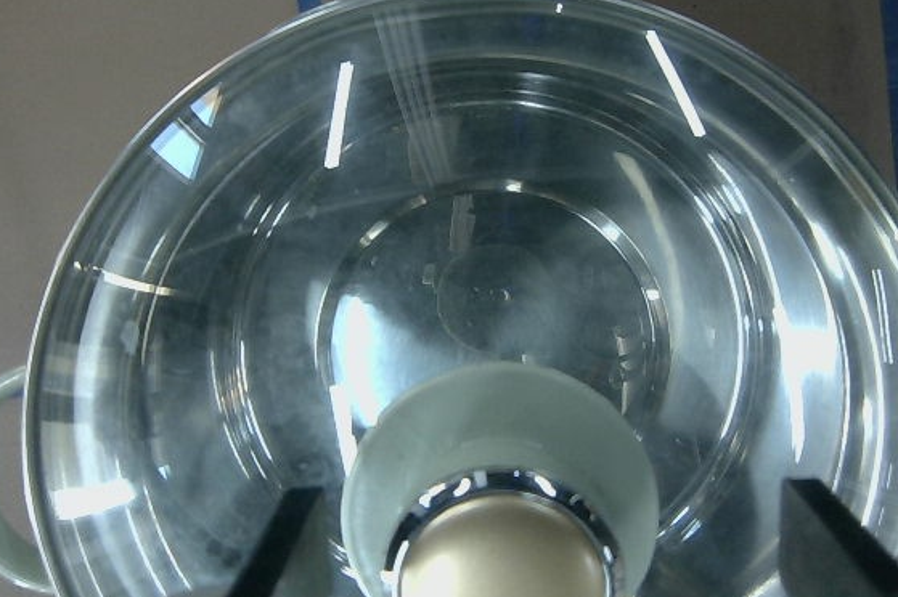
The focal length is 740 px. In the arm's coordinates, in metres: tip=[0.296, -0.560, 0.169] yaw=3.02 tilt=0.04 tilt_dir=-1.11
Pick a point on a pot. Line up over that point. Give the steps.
Pot: at (450, 243)
Going straight down, the gripper lands at: (548, 497)
Gap right in the image ~ -0.029 m
Gap up in the image ~ 0.047 m
Image right, in the arm's axes = (cos(yaw), sin(yaw)) = (cos(3.02), sin(3.02)) = (-0.993, 0.121)
Image up, in the arm's axes = (-sin(yaw), cos(yaw)) = (-0.121, -0.993)
Move = gap right * image right + gap up * image up = -0.029 * (-0.993, 0.121) + 0.047 * (-0.121, -0.993) = (0.023, -0.050) m
Goal = tip + move = (0.296, -0.560) + (0.023, -0.050) = (0.319, -0.610) m
Distance to move = sqrt(0.023**2 + (-0.050)**2) = 0.055 m
Lined up before moving (within 0.02 m)? 0.055 >= 0.02, so no
